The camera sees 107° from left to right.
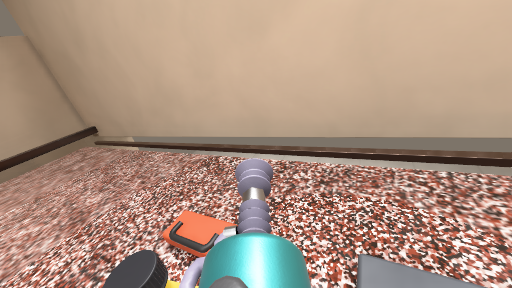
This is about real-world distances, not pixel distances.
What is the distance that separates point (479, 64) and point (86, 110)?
1.97m

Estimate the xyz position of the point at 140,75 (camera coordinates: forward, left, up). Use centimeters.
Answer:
(92.5, 56.3, 33.4)

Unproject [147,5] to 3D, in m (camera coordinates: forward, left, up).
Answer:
(0.713, 0.408, 0.521)

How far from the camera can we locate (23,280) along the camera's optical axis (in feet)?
1.19

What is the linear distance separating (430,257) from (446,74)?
42.4cm

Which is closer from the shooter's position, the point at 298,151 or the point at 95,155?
the point at 298,151

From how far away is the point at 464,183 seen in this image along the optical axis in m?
0.33

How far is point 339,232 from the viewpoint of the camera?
0.992 ft

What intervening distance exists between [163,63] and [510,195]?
1043 millimetres

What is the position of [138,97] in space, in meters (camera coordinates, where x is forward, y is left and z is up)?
(1.019, 0.631, 0.250)

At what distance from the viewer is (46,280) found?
0.35 m

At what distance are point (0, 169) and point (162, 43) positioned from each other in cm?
123.9

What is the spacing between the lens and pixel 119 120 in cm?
123.3

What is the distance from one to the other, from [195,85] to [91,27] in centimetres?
63.7

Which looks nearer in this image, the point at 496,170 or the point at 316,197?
the point at 316,197

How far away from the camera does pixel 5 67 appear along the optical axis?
116.5 centimetres

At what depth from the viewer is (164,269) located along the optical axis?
4.98 inches

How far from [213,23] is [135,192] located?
1.930 feet

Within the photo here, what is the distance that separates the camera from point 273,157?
2.30 metres

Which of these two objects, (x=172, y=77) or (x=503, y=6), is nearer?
(x=503, y=6)

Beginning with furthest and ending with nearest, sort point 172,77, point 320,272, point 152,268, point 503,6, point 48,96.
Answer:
1. point 48,96
2. point 172,77
3. point 503,6
4. point 320,272
5. point 152,268

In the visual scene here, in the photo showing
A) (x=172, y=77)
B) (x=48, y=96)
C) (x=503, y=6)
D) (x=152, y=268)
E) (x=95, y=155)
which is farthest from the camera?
(x=48, y=96)

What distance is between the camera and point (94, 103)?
1.27m
